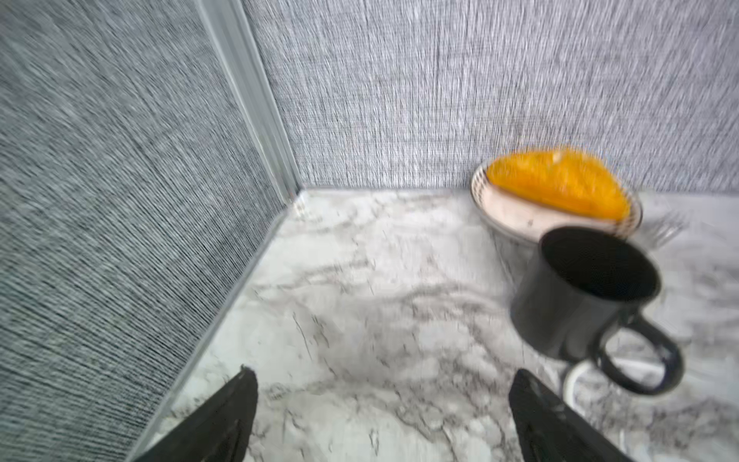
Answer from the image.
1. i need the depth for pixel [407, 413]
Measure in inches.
8.9 in.
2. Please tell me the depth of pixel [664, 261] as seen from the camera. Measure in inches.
The camera is 11.9 in from pixel [664, 261].
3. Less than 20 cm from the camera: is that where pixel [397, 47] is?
Nope
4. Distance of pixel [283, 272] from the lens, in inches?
Roughly 13.8 in from the viewpoint.
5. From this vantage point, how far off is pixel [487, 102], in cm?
About 39.1 cm.
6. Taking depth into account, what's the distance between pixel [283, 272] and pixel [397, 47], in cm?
Around 33.7 cm, point to point.
